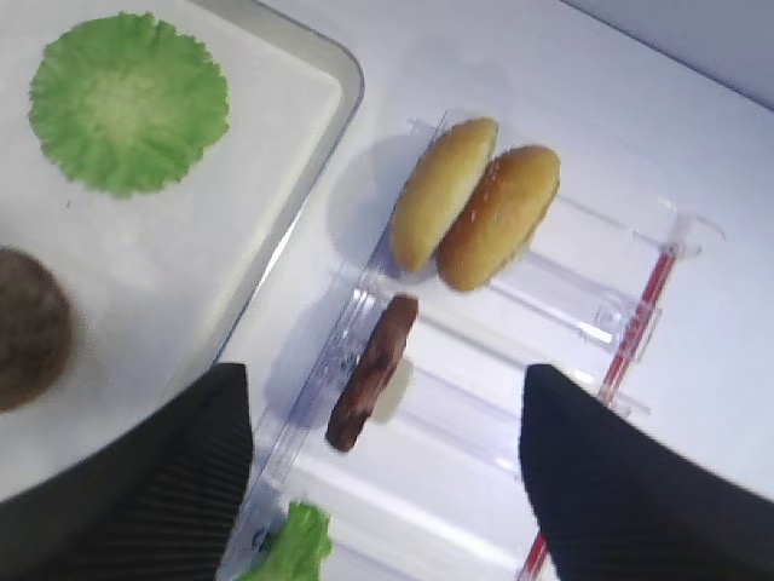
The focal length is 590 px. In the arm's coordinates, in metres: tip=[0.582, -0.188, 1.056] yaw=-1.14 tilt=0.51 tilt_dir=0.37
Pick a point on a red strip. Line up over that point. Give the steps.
Red strip: at (637, 326)
Spot straight below the gripper: (374, 386)
Offset right in the image ≈ 0.172 m
Offset up in the image ≈ 0.033 m
Image right, in the arm's axes = (cos(yaw), sin(yaw)) = (cos(-1.14), sin(-1.14)) = (0.418, -0.909)
Image up, in the arm's axes = (-sin(yaw), cos(yaw)) = (0.909, 0.418)
Move = offset right * image right + offset up * image up = 0.172 * (0.418, -0.909) + 0.033 * (0.909, 0.418) = (0.102, -0.143) m
Target = tip + move = (0.582, -0.188) + (0.102, -0.143) = (0.684, -0.331) m
Length of the move = sqrt(0.102^2 + (-0.143)^2) = 0.176 m
Lined up to begin with (within 0.02 m)? 0.176 >= 0.02, so no
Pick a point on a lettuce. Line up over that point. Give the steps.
Lettuce: at (130, 93)
Spot straight below the gripper: (374, 386)
Offset right in the image ≈ -0.151 m
Offset up in the image ≈ 0.170 m
Image right, in the arm's axes = (cos(yaw), sin(yaw)) = (cos(-1.14), sin(-1.14)) = (0.418, -0.909)
Image up, in the arm's axes = (-sin(yaw), cos(yaw)) = (0.909, 0.418)
Move = offset right * image right + offset up * image up = -0.151 * (0.418, -0.909) + 0.170 * (0.909, 0.418) = (0.091, 0.208) m
Target = tip + move = (0.582, -0.188) + (0.091, 0.208) = (0.673, 0.020) m
Length of the move = sqrt(0.091^2 + 0.208^2) = 0.227 m
Lined up to begin with (within 0.02 m)? 0.227 >= 0.02, so no
